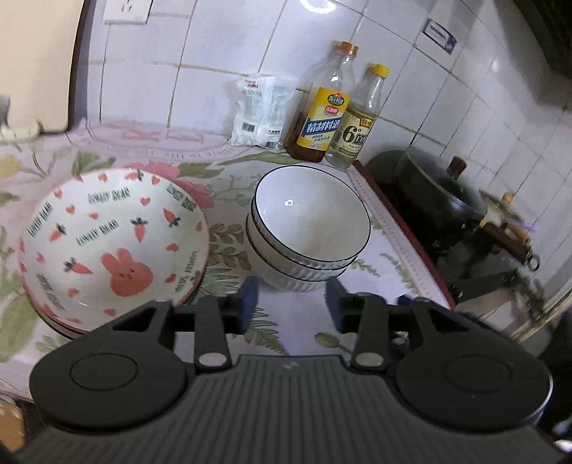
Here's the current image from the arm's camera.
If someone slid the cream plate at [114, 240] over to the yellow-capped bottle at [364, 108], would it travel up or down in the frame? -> Up.
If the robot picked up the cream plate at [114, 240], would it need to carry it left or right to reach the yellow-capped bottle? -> Right.
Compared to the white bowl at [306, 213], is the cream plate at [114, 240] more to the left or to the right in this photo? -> Left.
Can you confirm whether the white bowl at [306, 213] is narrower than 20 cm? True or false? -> True.
